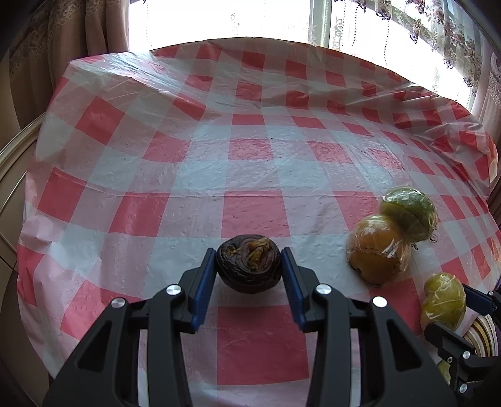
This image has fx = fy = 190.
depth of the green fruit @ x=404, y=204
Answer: roughly 11.3 cm
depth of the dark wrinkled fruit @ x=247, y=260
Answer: roughly 10.6 cm
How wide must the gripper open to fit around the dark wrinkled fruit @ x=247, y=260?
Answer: roughly 3.7 cm
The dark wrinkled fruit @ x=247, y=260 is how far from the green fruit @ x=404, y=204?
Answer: roughly 12.4 cm
